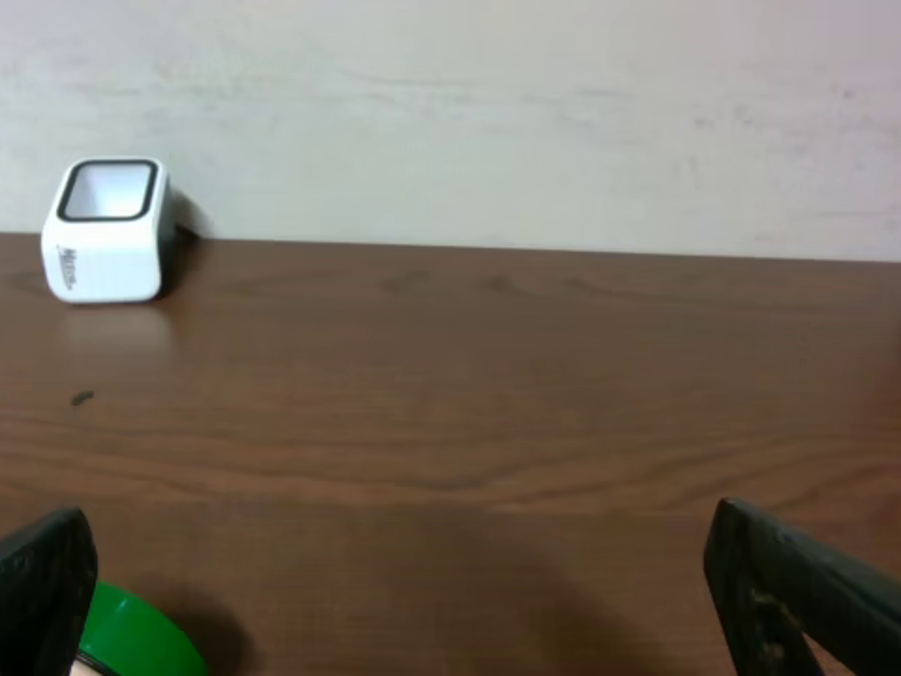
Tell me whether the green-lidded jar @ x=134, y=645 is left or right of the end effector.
Left.
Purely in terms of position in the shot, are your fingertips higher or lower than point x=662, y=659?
Higher.
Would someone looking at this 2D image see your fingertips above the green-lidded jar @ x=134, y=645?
Yes.
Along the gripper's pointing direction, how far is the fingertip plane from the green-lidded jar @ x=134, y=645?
Around 60 mm.
